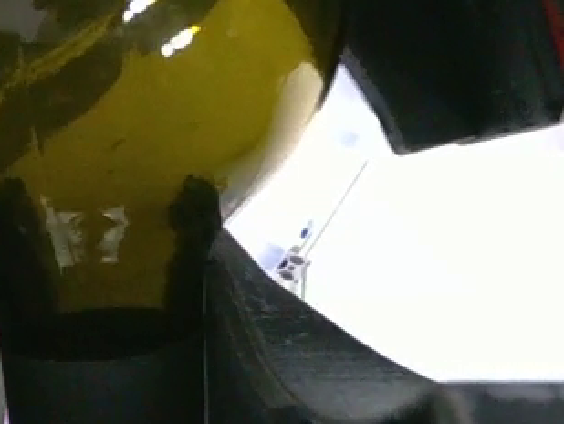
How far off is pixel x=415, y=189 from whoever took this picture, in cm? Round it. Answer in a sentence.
Pixel x=415, y=189 has a depth from the camera of 98 centimeters.

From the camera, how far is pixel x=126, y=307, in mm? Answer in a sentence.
The range from the camera to pixel x=126, y=307 is 105 millimeters.

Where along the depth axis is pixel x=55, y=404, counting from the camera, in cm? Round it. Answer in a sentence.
The range from the camera to pixel x=55, y=404 is 11 centimeters.

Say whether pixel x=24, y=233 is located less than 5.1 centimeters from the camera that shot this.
no

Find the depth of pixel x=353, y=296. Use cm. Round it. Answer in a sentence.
Along the camera's viewing axis, pixel x=353, y=296 is 88 centimeters out.

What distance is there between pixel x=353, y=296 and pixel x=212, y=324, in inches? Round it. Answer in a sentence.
Between pixel x=353, y=296 and pixel x=212, y=324, the distance is 31 inches.

